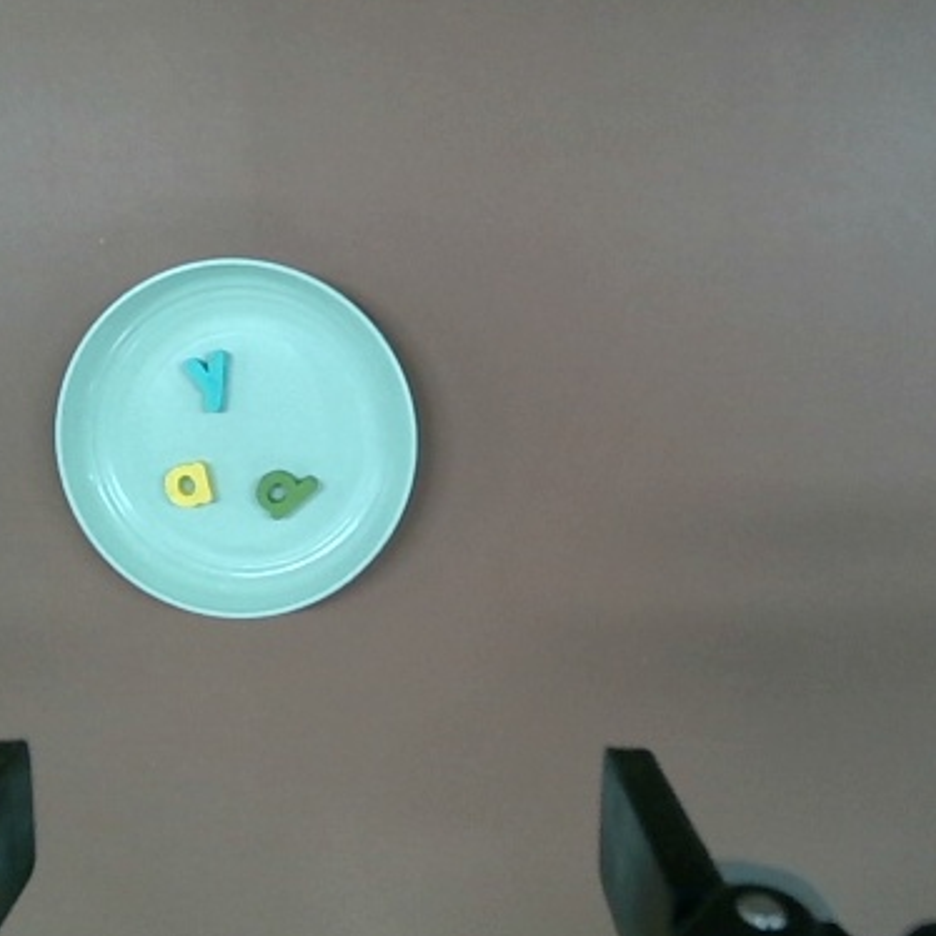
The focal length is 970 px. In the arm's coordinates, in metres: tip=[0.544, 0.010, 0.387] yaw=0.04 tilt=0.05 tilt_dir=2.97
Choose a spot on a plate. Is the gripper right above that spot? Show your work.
Plate: pixel (319, 406)
Going straight down, the gripper lands at: (395, 453)
Gap right in the picture: about -0.043 m
Gap up in the picture: about 0.025 m
Picture right, in the arm's axes = (cos(yaw), sin(yaw)) = (cos(0.04), sin(0.04)) = (0.999, 0.040)
Picture up, in the arm's axes = (-sin(yaw), cos(yaw)) = (-0.040, 0.999)
Move = gap right * picture right + gap up * picture up = -0.043 * (0.999, 0.040) + 0.025 * (-0.040, 0.999) = (-0.044, 0.023) m
Target = tip + move = (0.544, 0.010) + (-0.044, 0.023) = (0.500, 0.033) m
Distance to move = sqrt((-0.044)^2 + 0.023^2) = 0.050 m
Lined up (within 0.02 m)? 0.050 >= 0.02, so no
